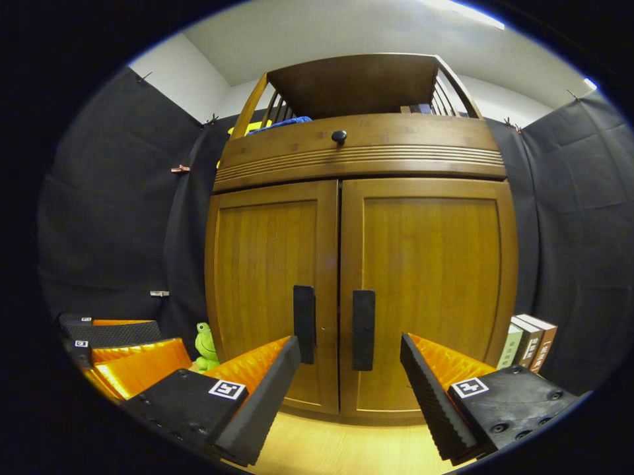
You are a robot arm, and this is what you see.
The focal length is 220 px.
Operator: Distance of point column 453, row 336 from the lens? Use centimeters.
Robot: 23.9 centimetres
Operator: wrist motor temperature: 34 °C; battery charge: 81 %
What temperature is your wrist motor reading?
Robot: 34 °C.
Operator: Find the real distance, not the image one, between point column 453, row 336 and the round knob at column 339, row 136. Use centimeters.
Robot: 41.5 centimetres
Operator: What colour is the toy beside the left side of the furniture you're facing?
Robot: Bright green.
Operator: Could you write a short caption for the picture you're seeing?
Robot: A gripper's view of a closed wooden cabinet against dark drapes.
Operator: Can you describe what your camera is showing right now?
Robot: I see a closed wooden cabinet with two doors and a drawer above them, standing in front of dark cloth, with a green frog toy on the left, some books on the right and black and orange gripper parts in the foreground.
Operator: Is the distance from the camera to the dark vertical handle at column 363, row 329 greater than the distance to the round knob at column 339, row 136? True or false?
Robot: false
